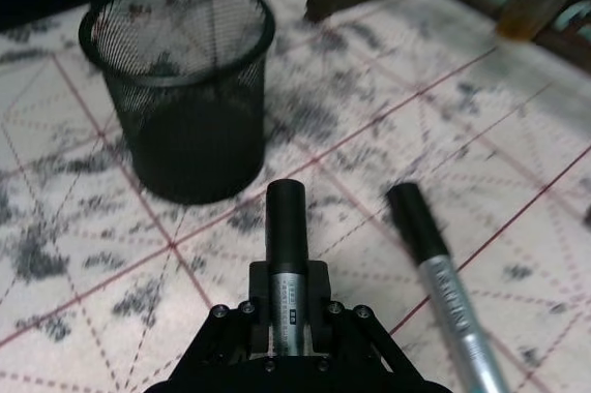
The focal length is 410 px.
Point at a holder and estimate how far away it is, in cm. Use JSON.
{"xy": [182, 82], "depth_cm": 16.2}
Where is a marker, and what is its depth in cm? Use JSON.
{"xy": [286, 227], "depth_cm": 16.7}
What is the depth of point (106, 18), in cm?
20.2
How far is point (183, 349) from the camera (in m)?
0.188
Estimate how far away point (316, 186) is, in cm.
24.7
